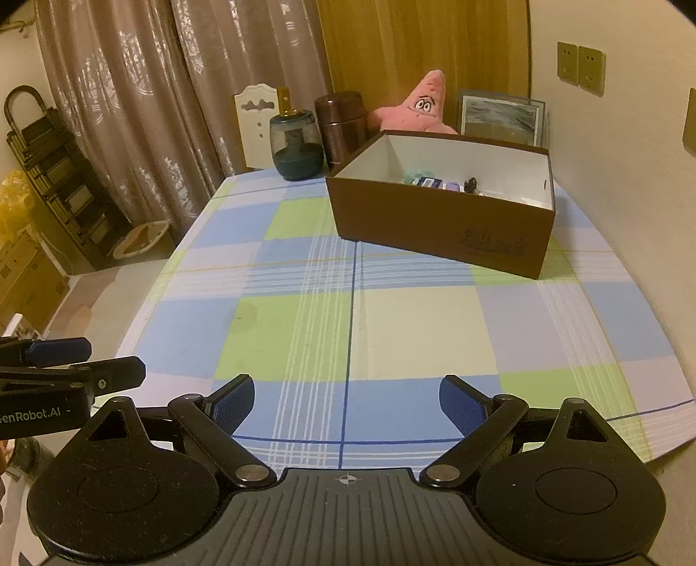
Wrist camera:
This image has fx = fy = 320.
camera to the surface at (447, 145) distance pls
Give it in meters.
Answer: 0.565 m
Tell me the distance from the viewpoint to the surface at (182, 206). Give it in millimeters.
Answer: 1814 mm
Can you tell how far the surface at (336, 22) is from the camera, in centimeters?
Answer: 53.3 cm
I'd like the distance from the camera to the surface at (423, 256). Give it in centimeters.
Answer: 49.1 cm
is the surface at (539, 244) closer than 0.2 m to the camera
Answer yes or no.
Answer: No
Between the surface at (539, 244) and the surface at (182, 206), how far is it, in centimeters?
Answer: 201.0 cm
